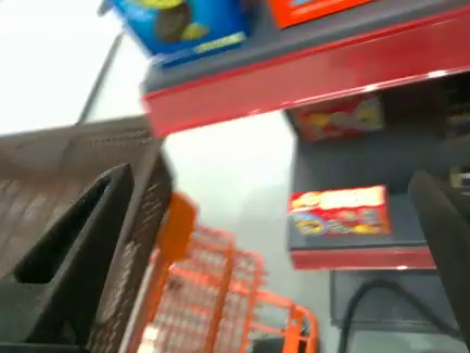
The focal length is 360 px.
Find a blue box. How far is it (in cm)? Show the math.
Location: (186, 30)
Opposite edges: (134, 33), (249, 33)
Apparent size = 249 − 134 = 115 px
Physical size ≈ 9.6 cm
Depth = focal length × physical size / apparent size = 360 × 9.6 / 115 = 30.1 cm
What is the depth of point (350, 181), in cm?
67.1
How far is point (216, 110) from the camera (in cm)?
30.9
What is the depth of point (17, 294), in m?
0.08
